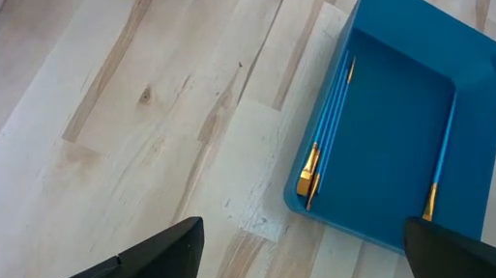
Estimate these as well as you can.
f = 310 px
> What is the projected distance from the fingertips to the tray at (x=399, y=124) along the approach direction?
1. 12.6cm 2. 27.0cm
2. 27.0cm
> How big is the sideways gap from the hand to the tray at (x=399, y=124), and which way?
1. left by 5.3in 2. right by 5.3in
2. right by 5.3in
